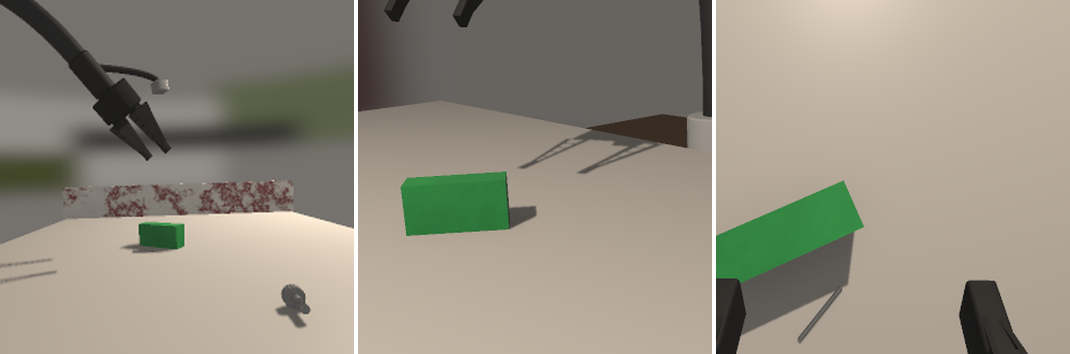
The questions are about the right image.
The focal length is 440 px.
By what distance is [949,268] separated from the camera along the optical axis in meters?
0.342

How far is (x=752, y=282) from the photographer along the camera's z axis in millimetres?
310

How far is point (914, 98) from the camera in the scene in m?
0.352

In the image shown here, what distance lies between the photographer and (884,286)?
330 millimetres

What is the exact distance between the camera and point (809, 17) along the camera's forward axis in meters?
0.342

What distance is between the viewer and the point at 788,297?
0.315 m

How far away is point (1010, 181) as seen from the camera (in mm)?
361
